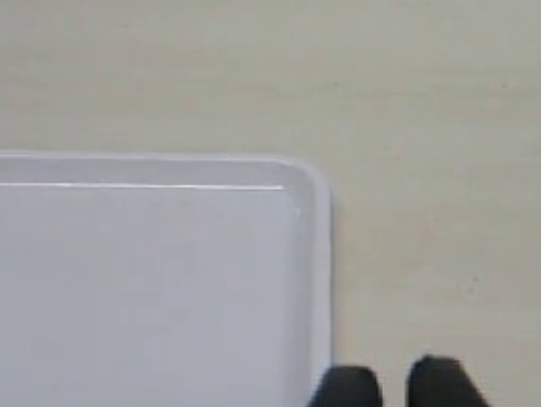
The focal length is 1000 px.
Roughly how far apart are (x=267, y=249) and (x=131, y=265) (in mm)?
59

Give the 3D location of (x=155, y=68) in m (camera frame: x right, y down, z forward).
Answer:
(-0.066, -0.078, 0.585)

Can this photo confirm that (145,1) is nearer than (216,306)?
No

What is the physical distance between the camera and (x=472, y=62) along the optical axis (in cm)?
58.5

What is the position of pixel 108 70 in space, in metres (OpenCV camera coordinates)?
(-0.092, -0.076, 0.584)

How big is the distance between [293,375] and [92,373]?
75 millimetres

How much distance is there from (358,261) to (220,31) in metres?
0.24

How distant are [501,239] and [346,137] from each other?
11.0cm

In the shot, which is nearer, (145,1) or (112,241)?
(112,241)

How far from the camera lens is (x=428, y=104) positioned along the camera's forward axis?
0.54 metres

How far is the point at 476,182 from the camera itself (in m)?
0.48

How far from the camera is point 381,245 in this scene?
17.32 inches

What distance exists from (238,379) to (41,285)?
10.1 cm

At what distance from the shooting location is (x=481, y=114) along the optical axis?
0.53 m

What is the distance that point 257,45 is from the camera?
0.61m

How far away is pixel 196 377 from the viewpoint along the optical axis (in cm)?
37.8

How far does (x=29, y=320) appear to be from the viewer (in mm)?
407

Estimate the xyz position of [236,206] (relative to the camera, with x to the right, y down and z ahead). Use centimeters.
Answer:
(-1.5, 0.1, 46.8)

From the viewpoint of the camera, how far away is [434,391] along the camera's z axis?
104 millimetres

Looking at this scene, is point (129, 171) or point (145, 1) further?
point (145, 1)

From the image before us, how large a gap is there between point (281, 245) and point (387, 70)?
0.18 metres
